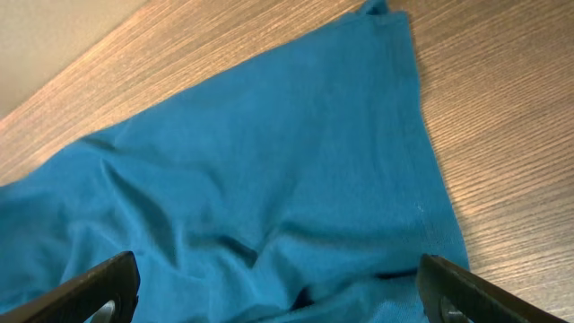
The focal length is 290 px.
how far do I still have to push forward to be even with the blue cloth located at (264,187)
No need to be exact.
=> 168mm.
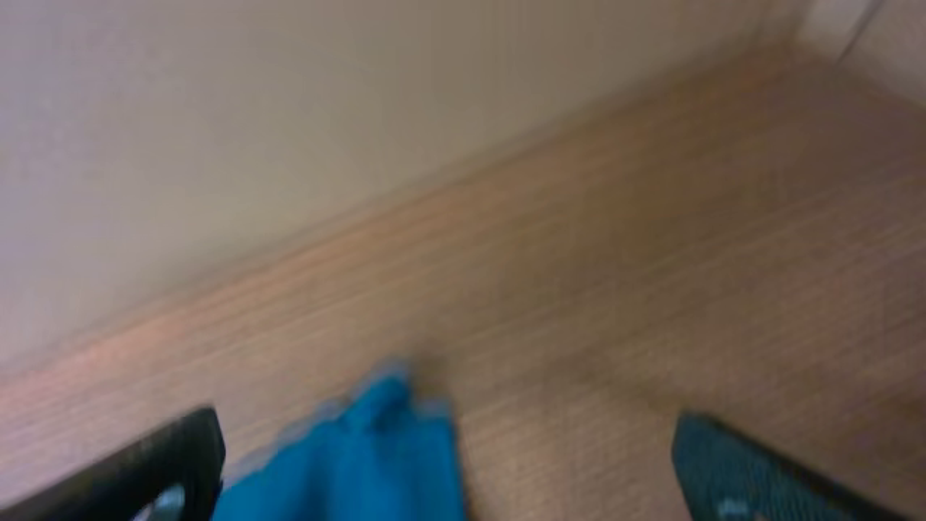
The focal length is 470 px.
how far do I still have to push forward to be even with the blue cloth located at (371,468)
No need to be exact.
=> 65mm.
